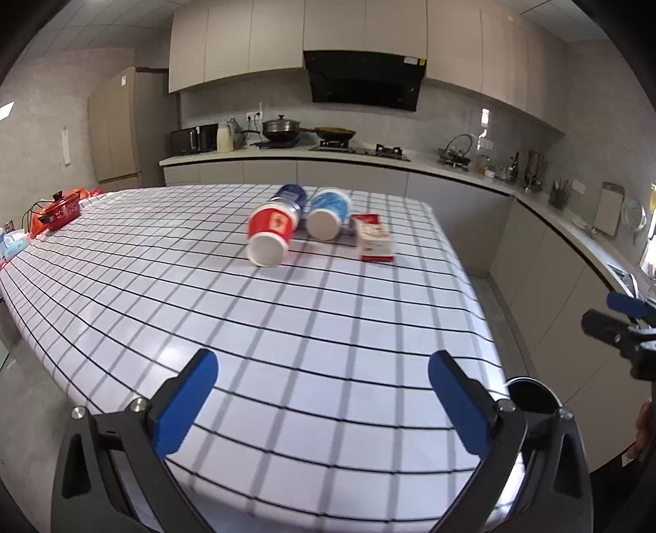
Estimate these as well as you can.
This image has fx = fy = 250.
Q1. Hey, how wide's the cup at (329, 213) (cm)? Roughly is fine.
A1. 6 cm

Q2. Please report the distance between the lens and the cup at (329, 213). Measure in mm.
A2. 367 mm

